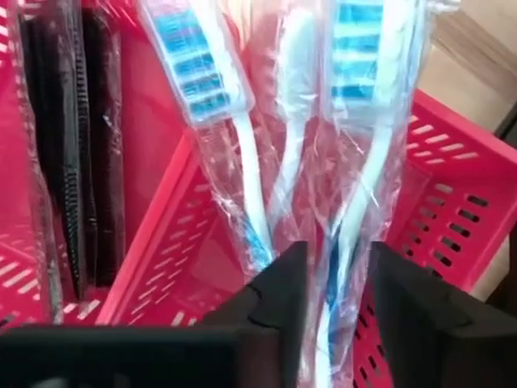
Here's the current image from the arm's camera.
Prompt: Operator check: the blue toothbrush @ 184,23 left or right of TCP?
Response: left

